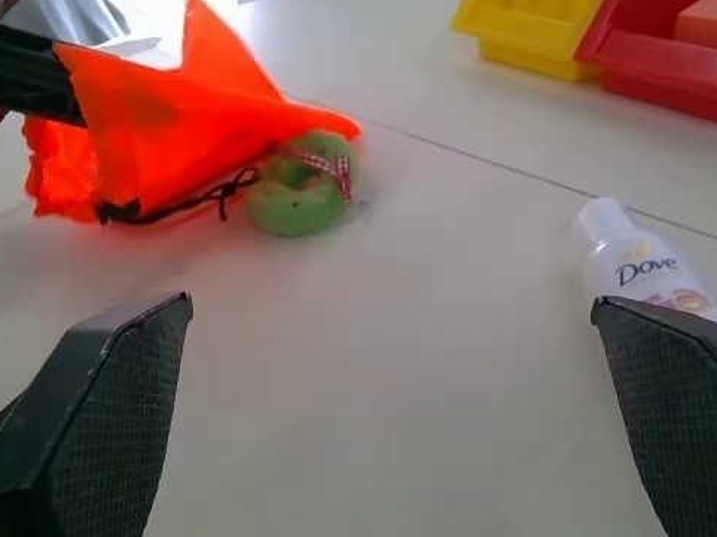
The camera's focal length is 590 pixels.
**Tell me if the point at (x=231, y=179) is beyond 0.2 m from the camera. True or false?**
true

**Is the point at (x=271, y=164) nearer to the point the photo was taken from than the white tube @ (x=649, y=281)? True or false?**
false

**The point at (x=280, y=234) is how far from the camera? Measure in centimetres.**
30.4 cm

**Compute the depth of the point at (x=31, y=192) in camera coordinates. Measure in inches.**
11.6 in

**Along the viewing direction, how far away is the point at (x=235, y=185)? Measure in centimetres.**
32.6 cm

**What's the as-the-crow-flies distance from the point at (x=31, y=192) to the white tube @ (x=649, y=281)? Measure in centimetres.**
28.7 cm

